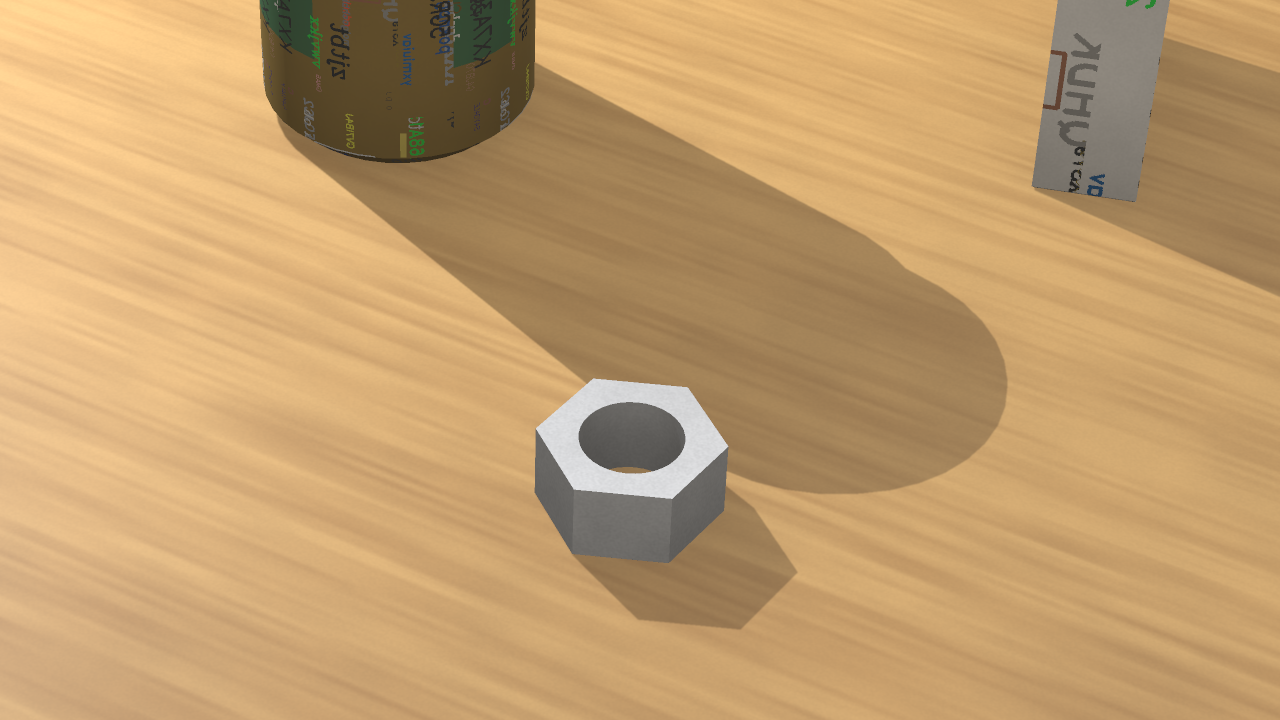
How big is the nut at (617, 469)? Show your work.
True size ≈ 4.4 cm
Opposite edges: (535, 462), (725, 479)
Size in pixels = √((725 − 535)² + (479 − 462)²) = 191 px
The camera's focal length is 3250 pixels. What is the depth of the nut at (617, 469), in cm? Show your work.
Distance from the camera = focal length × true size / size in pixels = 3250 × 4.4 / 191 = 74.9 cm
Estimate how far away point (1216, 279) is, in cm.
82.8
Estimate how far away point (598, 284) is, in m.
0.818
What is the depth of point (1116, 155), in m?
0.842
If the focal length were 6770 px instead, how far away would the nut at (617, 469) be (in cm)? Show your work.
Distance from the camera = focal length × true size / size in pixels = 6770 × 4.4 / 191 = 156.0 cm
